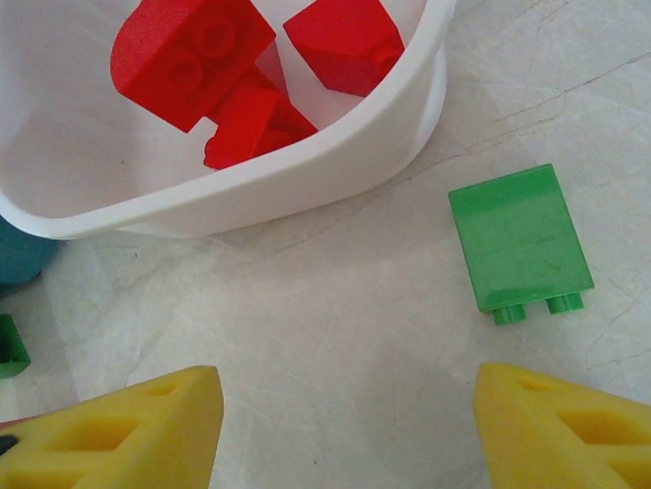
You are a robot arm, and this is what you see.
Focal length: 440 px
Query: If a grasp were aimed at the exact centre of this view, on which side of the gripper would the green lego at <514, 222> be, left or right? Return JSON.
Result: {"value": "right"}
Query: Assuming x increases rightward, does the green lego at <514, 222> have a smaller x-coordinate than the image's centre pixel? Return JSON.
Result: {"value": "no"}
